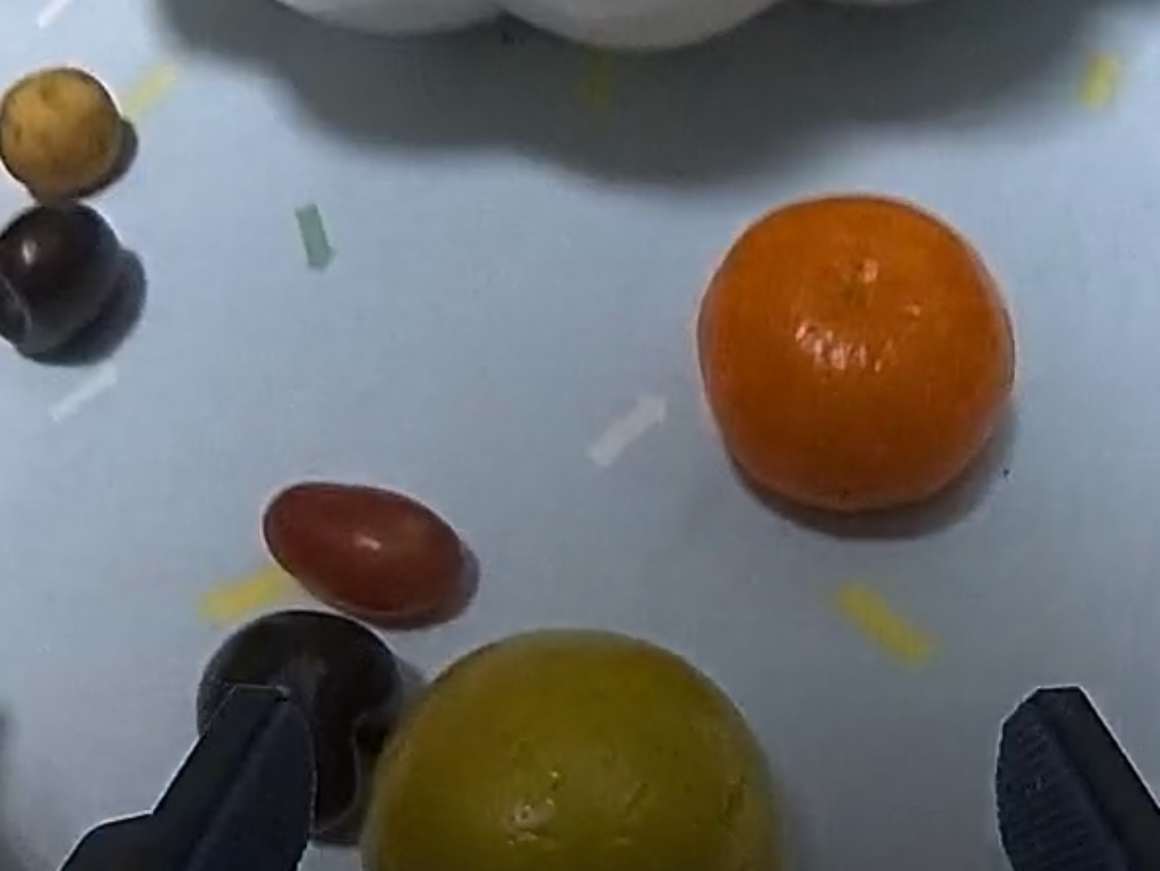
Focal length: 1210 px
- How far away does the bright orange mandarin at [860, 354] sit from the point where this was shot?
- 15.5 cm
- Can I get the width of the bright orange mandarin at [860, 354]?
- 4.3 cm
